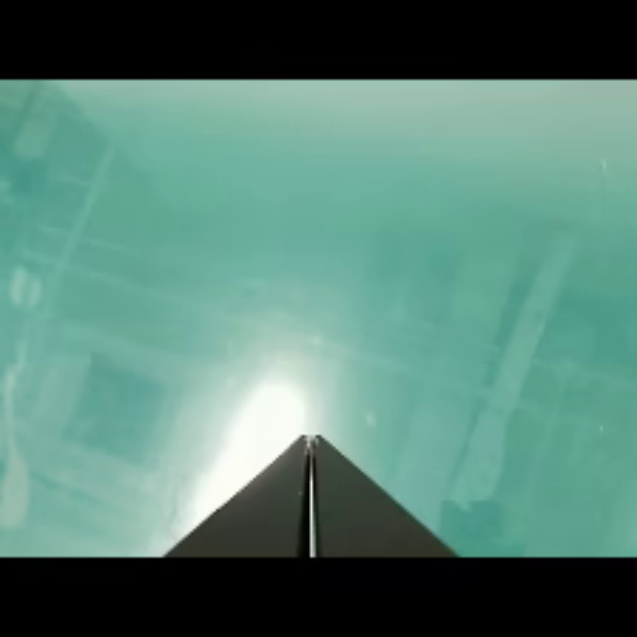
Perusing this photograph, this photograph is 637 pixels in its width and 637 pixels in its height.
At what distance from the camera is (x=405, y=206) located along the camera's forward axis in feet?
1.526

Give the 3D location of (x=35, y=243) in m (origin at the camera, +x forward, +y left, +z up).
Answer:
(0.521, 0.192, 0.088)

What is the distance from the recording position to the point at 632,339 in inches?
16.00

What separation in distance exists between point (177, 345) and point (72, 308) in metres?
0.095

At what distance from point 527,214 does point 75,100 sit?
0.371m

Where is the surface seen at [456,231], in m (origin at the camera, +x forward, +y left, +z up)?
(0.451, -0.124, 0.085)

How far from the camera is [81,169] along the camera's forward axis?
52.7 centimetres

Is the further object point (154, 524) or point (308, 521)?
point (154, 524)

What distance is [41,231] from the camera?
52.2 centimetres

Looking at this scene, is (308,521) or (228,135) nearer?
(308,521)

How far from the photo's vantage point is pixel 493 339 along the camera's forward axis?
0.420m

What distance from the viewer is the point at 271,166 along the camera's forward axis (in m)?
0.500

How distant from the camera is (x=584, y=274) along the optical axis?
424mm

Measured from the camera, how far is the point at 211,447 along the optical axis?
1.456ft

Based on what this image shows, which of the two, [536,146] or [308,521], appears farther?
[536,146]

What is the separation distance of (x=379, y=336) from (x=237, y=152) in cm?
19.2

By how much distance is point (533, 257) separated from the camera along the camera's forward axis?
0.434 meters

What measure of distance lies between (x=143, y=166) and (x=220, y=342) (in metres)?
0.165

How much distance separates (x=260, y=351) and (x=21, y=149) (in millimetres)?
280

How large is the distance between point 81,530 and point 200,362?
142 mm

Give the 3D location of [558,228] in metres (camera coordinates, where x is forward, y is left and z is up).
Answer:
(0.435, -0.188, 0.083)
